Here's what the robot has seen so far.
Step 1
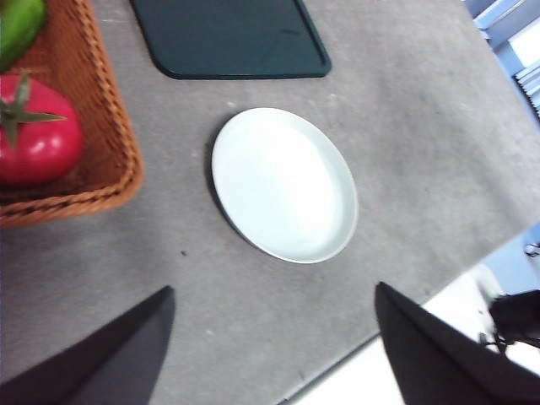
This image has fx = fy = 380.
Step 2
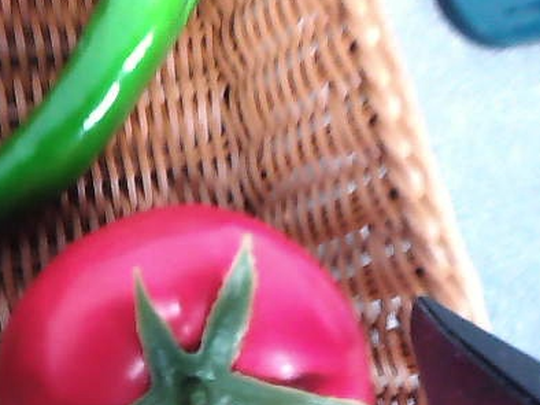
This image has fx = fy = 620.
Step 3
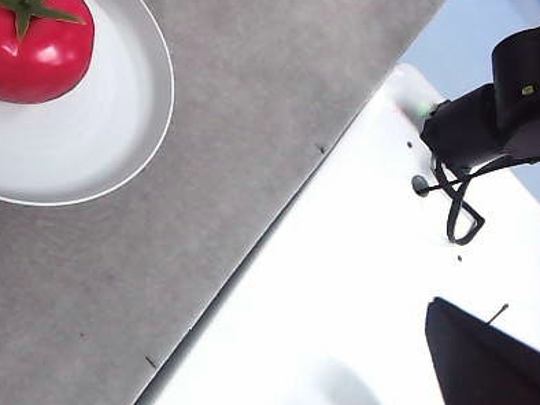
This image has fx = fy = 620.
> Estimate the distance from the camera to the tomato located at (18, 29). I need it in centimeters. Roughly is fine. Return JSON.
{"estimate_cm": 33}
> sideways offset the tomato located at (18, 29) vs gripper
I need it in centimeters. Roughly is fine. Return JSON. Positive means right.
{"right_cm": -10}
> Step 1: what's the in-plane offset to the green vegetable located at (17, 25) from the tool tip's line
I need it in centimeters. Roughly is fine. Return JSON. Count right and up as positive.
{"right_cm": -21, "up_cm": 10}
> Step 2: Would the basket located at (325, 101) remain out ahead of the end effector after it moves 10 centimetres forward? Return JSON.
{"estimate": false}
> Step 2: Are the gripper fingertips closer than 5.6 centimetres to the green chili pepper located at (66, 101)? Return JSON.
{"estimate": false}
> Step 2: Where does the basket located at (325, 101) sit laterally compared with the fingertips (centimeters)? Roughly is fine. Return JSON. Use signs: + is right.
{"right_cm": 4}
